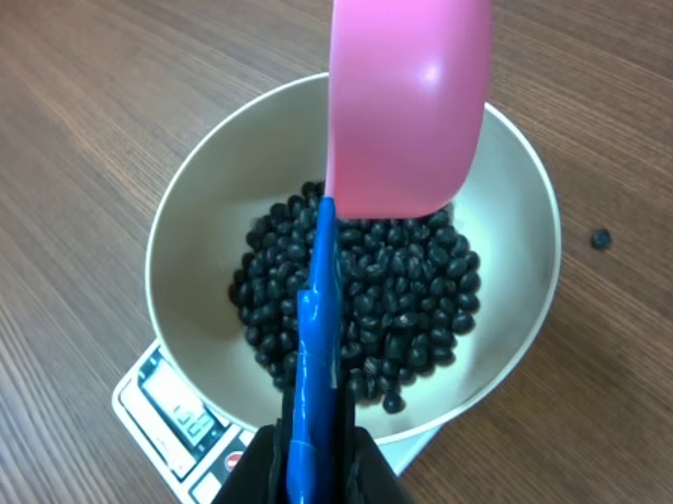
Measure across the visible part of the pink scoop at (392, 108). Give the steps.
True size ≈ 3.8 cm
Edge pixels: (330, 107), (484, 111)
Size in the image = √((484 - 330)² + (111 - 107)²) = 154 px
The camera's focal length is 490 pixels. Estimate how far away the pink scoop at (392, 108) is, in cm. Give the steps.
Distance = focal length · true size / size in the image = 490 · 3.8 / 154 = 12.1 cm
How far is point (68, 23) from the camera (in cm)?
47.7
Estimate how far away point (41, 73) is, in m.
0.46
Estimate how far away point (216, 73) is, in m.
0.40
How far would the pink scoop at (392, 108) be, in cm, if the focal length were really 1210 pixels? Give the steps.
Distance = focal length · true size / size in the image = 1210 · 3.8 / 154 = 29.9 cm
